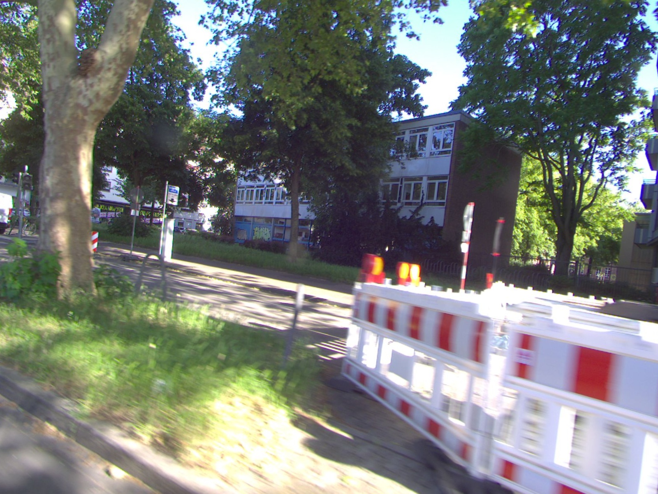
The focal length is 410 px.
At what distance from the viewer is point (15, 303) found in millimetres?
4968

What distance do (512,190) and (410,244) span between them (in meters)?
14.2

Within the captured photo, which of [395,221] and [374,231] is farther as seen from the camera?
[395,221]

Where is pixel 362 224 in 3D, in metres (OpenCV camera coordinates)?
(2.23, -1.38, 26.49)

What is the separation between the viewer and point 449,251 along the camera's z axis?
27504mm

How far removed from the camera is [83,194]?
18.0 feet

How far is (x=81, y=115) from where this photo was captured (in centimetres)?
541

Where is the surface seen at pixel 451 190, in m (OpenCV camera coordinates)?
(8.95, -3.93, 29.36)

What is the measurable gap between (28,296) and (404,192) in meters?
30.2

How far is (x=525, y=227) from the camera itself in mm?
44158

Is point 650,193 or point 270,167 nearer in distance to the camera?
point 270,167

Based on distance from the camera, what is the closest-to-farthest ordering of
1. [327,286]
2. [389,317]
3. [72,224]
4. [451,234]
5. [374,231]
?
[389,317]
[72,224]
[327,286]
[374,231]
[451,234]

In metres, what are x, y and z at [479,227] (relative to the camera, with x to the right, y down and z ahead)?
(12.15, -1.51, 32.31)

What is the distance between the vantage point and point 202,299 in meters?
9.65

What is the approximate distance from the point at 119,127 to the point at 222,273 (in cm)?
1485

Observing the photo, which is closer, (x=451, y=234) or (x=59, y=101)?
(x=59, y=101)

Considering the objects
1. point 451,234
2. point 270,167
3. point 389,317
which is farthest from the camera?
point 451,234

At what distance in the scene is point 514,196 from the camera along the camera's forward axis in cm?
3590

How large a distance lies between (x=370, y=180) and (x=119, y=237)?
17.2 meters

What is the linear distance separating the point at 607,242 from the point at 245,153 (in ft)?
210

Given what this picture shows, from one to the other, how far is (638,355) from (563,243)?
101 feet

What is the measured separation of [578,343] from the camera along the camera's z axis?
2151mm

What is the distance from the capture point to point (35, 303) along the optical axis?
497 cm
